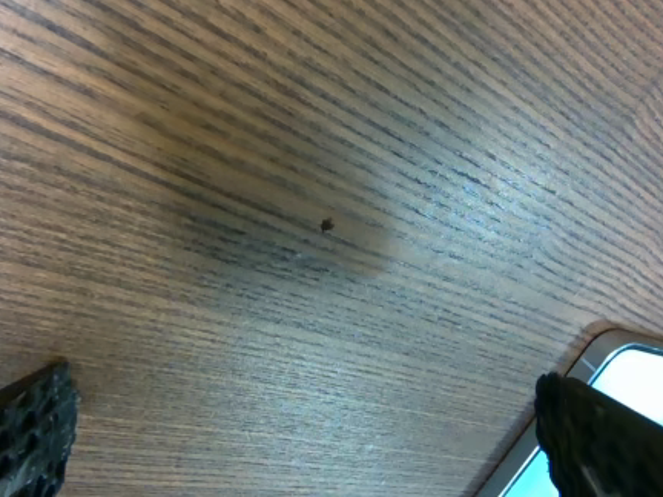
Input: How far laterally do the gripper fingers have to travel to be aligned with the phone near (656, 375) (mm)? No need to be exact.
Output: 112 right
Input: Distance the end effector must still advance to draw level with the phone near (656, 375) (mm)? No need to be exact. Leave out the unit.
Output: 53
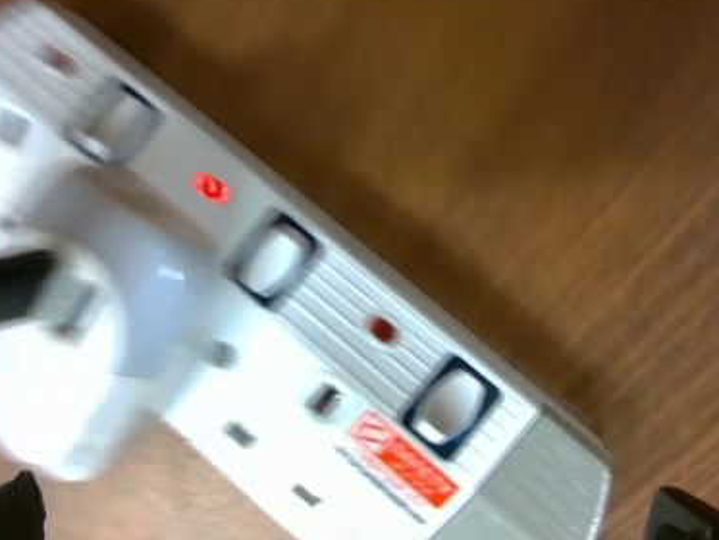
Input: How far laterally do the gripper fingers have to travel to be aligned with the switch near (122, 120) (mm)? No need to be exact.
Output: 56 left
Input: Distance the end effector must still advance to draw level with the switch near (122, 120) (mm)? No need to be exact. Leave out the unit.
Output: 88
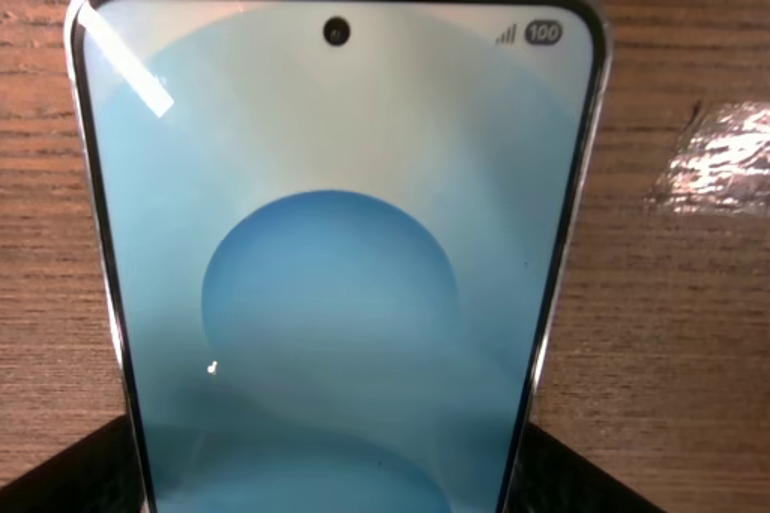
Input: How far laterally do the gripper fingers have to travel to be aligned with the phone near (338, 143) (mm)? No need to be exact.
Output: 2 right
